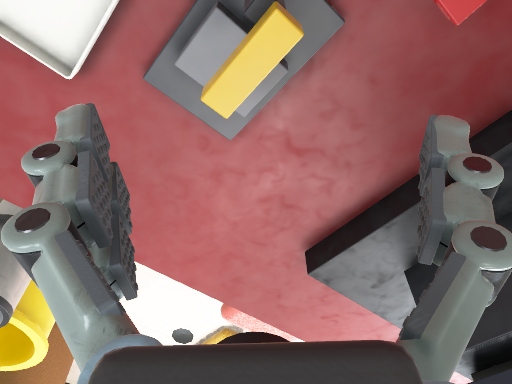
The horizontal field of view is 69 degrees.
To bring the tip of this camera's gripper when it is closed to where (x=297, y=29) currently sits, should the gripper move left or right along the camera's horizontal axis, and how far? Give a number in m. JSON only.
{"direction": "right", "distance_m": 0.026}

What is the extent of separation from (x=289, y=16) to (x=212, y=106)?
0.295ft

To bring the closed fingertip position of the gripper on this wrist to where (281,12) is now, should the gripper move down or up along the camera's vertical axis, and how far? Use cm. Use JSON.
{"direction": "up", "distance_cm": 10.7}

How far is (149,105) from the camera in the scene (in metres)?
0.429

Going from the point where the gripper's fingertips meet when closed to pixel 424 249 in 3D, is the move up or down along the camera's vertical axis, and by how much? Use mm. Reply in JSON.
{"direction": "down", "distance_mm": 34}

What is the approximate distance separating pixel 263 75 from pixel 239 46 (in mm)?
29

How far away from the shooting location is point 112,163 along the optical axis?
15.0 centimetres

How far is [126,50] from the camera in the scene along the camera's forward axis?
1.274 feet

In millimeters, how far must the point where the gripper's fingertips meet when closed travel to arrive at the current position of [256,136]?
315

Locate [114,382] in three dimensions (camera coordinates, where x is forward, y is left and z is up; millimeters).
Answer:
(34, 13, -17)

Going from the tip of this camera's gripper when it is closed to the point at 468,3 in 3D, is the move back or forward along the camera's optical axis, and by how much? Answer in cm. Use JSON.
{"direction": "forward", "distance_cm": 11.5}

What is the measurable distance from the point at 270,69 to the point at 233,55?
31 mm

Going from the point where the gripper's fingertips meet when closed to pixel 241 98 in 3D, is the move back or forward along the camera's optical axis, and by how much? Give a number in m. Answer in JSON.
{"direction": "forward", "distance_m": 0.157}

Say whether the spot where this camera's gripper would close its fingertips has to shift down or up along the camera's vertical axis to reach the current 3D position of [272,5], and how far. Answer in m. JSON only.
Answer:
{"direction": "up", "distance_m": 0.117}

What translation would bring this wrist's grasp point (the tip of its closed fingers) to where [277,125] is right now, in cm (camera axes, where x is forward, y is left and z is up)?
(30.1, -2.2, 6.1)

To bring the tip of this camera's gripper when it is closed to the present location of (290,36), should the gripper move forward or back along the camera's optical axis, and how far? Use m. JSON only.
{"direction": "forward", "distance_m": 0.125}

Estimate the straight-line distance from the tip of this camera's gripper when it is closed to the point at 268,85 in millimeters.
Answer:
251

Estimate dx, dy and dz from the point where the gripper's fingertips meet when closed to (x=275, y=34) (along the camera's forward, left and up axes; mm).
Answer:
(125, -10, 95)

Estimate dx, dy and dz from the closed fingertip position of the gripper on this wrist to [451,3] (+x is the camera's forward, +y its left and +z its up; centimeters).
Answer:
(11.5, -13.2, 11.2)

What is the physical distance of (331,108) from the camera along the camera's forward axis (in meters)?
0.431
